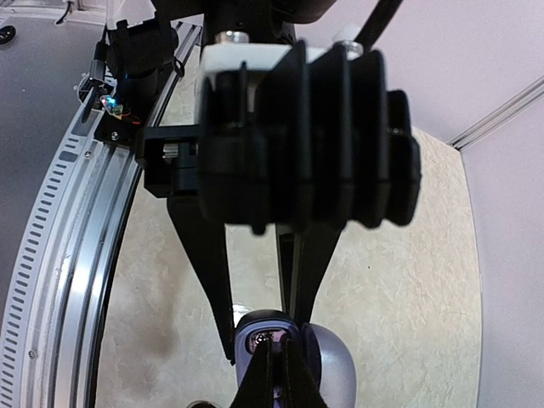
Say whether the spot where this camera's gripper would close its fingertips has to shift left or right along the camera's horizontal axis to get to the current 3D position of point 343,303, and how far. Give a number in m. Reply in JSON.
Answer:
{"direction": "right", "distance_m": 0.102}

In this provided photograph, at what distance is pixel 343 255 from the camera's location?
16.84 inches

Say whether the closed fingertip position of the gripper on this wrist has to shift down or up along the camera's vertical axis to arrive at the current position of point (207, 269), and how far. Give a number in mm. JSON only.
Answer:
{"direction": "up", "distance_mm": 26}

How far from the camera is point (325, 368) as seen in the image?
0.288 feet

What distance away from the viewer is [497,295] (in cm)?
48.9

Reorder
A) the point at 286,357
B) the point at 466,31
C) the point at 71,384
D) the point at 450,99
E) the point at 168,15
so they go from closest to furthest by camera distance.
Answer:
the point at 286,357 < the point at 168,15 < the point at 71,384 < the point at 466,31 < the point at 450,99

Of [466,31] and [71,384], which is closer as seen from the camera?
[71,384]

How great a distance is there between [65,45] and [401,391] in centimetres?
84.7

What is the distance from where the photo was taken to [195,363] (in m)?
0.304

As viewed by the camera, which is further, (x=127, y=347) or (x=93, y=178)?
(x=93, y=178)

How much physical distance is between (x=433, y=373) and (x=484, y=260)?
30.8cm

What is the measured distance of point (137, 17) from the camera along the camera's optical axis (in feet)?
0.843

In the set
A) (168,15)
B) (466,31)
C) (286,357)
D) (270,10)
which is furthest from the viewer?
(466,31)

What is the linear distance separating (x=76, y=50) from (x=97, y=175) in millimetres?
270

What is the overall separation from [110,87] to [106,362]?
0.352m

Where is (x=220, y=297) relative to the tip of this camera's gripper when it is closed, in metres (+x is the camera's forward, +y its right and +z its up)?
(0.022, -0.023, 0.014)

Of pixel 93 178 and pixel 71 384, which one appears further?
pixel 93 178

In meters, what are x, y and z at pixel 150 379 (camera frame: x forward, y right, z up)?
(0.278, -0.145, -0.209)

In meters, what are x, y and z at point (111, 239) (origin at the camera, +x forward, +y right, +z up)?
(0.322, -0.201, -0.045)

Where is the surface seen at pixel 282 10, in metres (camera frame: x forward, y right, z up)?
(0.113, 0.004, 0.088)

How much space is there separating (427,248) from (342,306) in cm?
22.7

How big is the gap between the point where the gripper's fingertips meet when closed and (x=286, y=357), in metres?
0.014

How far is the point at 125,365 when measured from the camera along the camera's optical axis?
0.898 feet

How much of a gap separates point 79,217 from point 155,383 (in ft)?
0.745

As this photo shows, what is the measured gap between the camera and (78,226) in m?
0.311

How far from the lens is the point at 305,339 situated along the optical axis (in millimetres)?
103

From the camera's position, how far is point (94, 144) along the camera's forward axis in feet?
1.158
